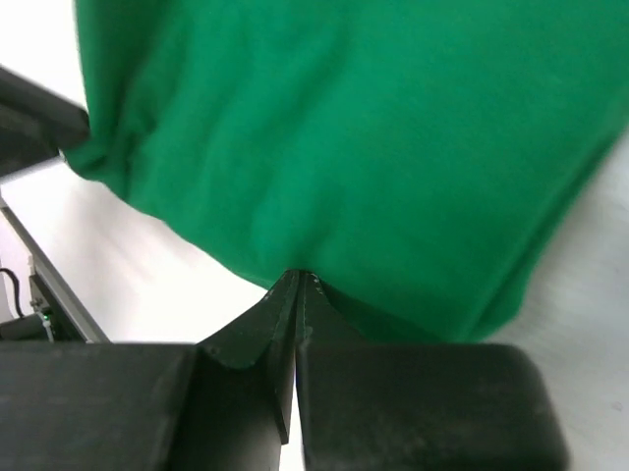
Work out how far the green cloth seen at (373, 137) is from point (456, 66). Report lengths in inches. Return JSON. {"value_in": 1.3}
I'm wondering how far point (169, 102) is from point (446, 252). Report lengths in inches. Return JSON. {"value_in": 5.8}
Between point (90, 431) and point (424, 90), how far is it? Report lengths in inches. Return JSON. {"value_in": 4.7}
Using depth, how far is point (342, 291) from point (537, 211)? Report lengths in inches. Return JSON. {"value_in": 2.7}
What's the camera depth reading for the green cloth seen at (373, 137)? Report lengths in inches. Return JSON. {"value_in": 5.1}
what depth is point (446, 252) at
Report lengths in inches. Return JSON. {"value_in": 4.8}
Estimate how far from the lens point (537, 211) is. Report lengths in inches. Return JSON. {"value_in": 4.2}
